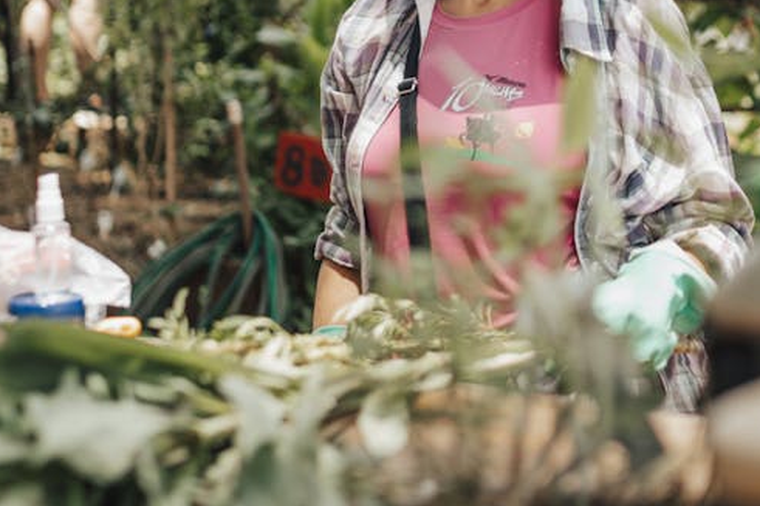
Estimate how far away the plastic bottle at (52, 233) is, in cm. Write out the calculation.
Endpoints: (54, 172), (52, 295)
Real span ≈ 14.0 cm
Span in pixels = √((54 - 52)² + (295 - 172)²) = 123 px
Focal length ≈ 1500 px
Depth = focal length · real span / span in pixels = 1500 · 14.0 / 123 = 170.7 cm
